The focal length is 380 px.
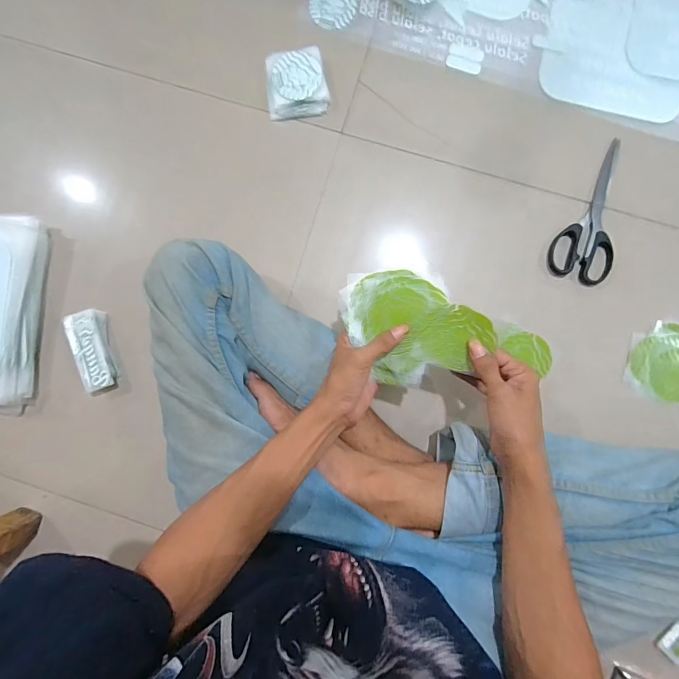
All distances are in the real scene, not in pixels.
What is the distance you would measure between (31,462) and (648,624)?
75.6cm

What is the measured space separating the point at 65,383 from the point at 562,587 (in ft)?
2.064

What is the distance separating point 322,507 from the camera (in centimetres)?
40.0

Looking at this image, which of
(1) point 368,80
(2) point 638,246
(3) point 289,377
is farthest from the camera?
(1) point 368,80

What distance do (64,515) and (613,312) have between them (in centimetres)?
79.8

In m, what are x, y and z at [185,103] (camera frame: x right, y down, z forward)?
(-0.236, -0.362, 0.581)

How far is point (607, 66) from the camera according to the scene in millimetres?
547

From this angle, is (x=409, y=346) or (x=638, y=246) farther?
(x=638, y=246)

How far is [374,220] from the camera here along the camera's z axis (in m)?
0.550

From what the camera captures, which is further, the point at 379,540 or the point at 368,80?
the point at 368,80

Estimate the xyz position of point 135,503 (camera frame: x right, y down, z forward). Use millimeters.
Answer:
(-275, 221, 514)

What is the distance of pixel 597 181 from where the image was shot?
0.526 meters

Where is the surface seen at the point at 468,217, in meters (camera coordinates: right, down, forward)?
(0.180, -0.170, 0.529)

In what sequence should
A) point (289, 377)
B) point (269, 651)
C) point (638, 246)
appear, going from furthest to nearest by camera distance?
point (638, 246), point (289, 377), point (269, 651)

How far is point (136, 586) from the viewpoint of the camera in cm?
29.2

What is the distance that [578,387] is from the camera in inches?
20.09

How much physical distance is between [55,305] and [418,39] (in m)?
0.647

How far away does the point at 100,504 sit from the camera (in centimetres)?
51.6

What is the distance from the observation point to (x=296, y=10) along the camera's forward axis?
57.2 centimetres

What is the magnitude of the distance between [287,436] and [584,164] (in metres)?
0.540

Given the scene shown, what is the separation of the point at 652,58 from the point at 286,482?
29.74 inches

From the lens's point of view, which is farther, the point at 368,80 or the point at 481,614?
the point at 368,80

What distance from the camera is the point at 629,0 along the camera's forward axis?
55.1 cm
